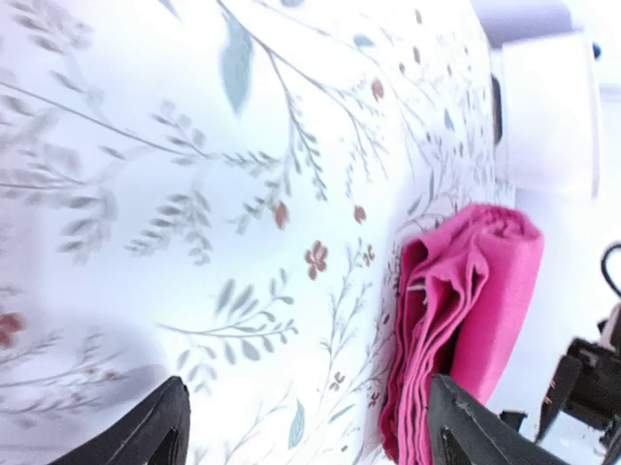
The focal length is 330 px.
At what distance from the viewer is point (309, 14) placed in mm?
131

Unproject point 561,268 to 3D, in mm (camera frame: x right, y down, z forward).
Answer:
(619, 100, 641)

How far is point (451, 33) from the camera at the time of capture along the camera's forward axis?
11.08 inches

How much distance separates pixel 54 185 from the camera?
6.9cm

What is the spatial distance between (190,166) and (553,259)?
849mm

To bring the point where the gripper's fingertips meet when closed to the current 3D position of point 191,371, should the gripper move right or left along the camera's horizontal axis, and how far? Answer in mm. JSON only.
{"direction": "left", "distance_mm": 42}

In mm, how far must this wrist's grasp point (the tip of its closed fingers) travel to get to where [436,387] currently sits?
40

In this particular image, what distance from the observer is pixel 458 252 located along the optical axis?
194 mm

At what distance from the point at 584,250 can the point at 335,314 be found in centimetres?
78.4

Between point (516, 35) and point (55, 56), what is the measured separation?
2.105 feet

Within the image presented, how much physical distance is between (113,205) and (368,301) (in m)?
0.150

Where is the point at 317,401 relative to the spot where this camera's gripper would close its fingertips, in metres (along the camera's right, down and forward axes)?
(0.005, 0.043, 0.071)

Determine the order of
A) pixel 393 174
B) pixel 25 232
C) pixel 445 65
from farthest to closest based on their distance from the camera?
pixel 445 65, pixel 393 174, pixel 25 232

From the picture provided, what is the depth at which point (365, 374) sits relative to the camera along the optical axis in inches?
7.91

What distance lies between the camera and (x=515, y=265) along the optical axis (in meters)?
0.166

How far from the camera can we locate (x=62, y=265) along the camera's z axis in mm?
73

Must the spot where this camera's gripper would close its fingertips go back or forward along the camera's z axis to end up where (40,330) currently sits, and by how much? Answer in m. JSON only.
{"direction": "back", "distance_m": 0.026}

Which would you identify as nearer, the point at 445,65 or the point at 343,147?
the point at 343,147

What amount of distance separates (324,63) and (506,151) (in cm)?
41.3

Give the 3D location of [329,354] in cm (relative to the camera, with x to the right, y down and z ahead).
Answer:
(1.2, 6.7, 16.8)

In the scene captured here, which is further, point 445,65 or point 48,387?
point 445,65

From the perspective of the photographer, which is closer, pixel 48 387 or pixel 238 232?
pixel 48 387

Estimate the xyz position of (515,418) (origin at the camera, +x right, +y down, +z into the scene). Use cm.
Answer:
(43.2, 39.5, 51.5)

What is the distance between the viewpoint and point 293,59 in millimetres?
128

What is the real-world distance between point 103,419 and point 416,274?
18.6 cm

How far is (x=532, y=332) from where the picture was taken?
693 millimetres

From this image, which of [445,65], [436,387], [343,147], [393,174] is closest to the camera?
[436,387]
